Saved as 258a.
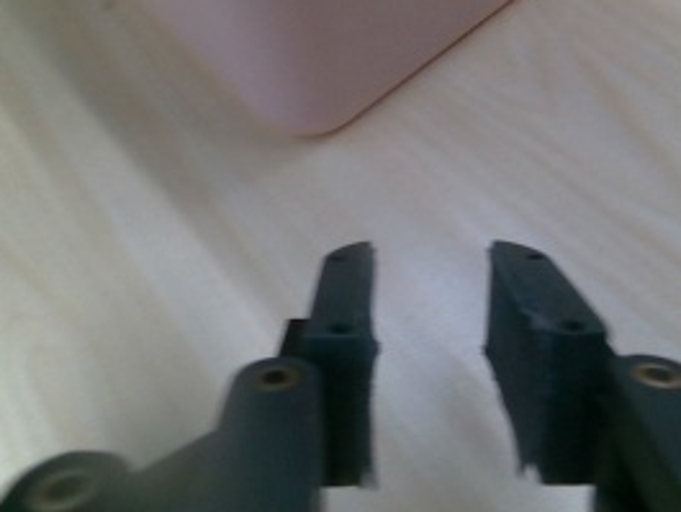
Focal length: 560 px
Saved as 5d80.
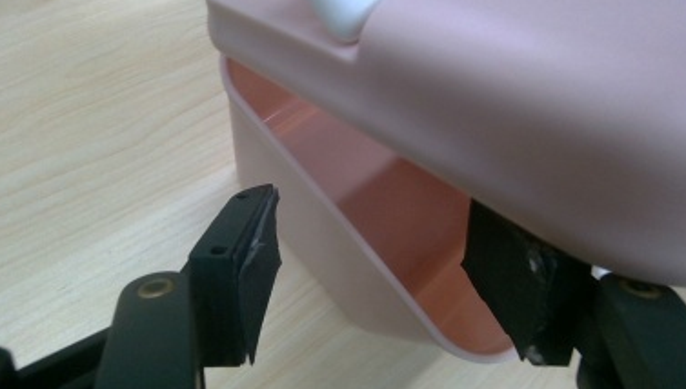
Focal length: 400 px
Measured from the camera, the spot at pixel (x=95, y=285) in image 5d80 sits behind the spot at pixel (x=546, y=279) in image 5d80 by 5.9 in.
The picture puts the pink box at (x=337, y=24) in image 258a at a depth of 5.8 in.
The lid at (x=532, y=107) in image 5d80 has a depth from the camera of 2.3 in.
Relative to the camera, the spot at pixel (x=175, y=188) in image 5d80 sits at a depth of 9.8 in.
